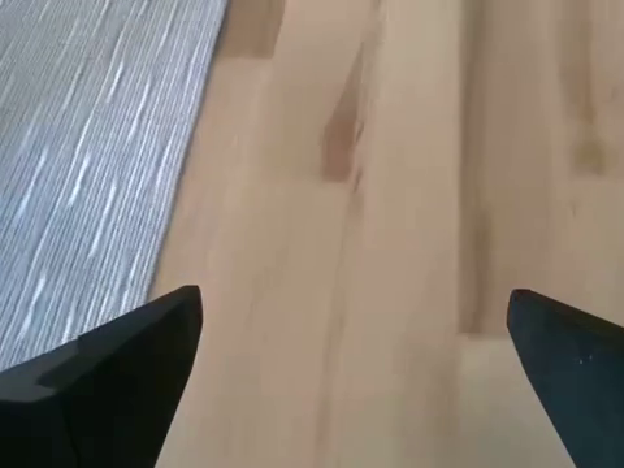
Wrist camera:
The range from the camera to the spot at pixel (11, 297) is 16 cm.
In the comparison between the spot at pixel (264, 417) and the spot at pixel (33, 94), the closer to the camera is the spot at pixel (264, 417).
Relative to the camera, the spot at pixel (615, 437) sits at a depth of 7 cm.
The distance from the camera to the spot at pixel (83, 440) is 6 cm.
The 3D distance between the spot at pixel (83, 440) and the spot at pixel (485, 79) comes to 20 cm.
